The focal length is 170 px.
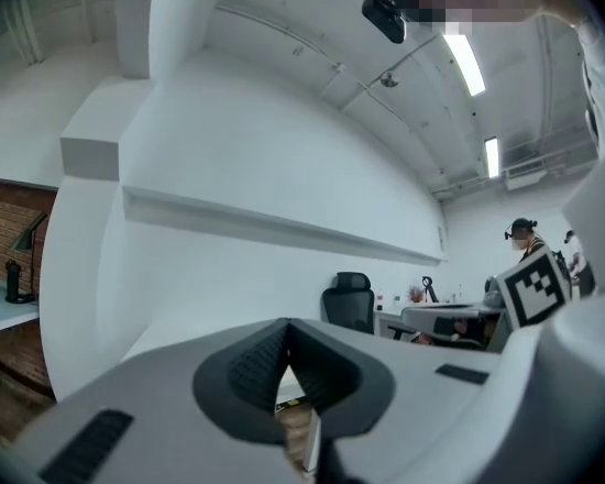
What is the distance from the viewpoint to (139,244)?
2.241 feet

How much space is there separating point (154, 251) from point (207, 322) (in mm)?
516

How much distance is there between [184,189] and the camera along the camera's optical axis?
73.6 cm

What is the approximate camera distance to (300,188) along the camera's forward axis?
1168 mm

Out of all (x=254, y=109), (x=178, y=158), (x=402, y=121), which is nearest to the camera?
(x=178, y=158)

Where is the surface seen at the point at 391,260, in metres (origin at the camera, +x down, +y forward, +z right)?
(0.237, 2.013, 1.141)

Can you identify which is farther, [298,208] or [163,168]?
[298,208]

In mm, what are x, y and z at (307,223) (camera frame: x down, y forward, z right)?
(-128, 1160, 35)

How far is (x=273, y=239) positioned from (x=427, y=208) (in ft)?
10.96

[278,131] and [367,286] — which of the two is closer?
[278,131]

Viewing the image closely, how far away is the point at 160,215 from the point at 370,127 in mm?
2621

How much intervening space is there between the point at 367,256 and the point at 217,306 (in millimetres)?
1499

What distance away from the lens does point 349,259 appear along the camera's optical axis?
1.56 meters

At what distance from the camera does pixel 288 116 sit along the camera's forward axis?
4.054 feet

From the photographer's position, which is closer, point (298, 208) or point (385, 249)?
point (298, 208)

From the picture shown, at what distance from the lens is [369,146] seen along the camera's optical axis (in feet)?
6.31

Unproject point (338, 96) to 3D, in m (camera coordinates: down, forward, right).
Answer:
(-1.700, 1.545, 0.445)

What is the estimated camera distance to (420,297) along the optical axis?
1608mm

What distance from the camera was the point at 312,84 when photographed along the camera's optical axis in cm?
140.9

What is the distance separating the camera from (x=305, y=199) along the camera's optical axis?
117.2cm

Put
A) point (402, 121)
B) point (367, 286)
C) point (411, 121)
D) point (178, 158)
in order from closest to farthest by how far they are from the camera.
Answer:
point (178, 158) < point (367, 286) < point (402, 121) < point (411, 121)

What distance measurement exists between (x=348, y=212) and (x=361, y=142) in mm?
1121

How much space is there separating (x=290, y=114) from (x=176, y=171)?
3.581 feet
